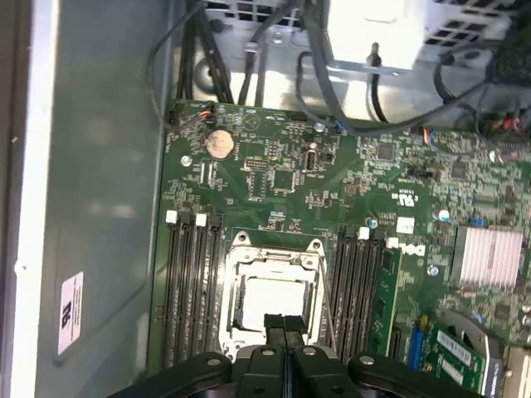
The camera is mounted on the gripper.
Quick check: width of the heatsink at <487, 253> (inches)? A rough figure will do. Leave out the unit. 2
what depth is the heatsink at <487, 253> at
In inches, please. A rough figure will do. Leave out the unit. 10
